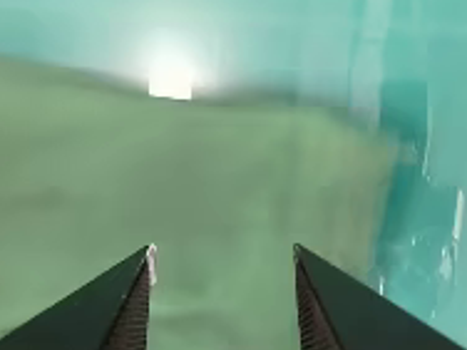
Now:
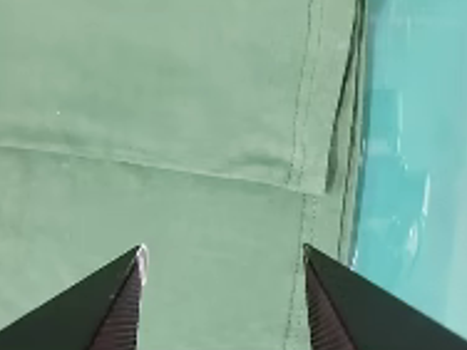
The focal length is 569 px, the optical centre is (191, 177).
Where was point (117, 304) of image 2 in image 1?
on the gripper
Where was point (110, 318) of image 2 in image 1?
on the gripper
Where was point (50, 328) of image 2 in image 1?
on the gripper
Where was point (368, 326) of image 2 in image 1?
on the gripper
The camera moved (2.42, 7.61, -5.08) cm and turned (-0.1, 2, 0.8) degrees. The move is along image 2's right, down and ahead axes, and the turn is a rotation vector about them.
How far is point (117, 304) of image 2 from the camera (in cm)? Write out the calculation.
Same point in image 1: it moves with the camera, so can't triangulate
Estimated depth: about 13.7 cm
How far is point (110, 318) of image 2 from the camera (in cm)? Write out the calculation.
Same point in image 1: it moves with the camera, so can't triangulate
Estimated depth: about 13.3 cm
